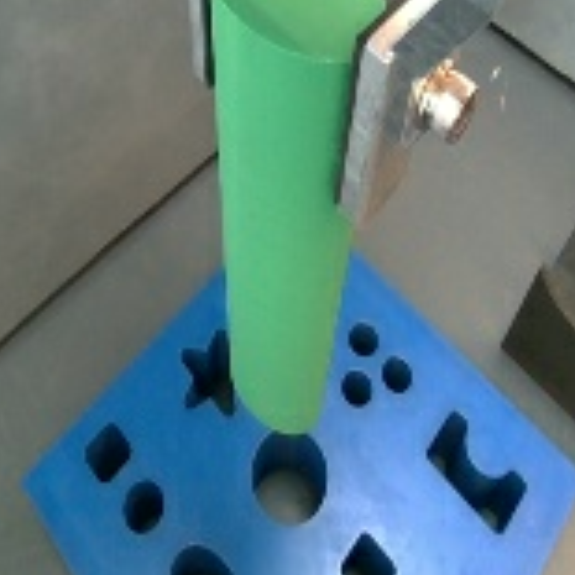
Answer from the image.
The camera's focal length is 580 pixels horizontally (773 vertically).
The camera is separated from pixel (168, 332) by 14.6 in.
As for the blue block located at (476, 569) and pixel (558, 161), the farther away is pixel (558, 161).
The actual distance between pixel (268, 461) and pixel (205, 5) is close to 10.4 in.
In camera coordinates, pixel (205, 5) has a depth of 5.7 in.
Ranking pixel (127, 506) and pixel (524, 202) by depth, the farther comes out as pixel (524, 202).
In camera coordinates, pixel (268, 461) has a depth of 14.6 in.
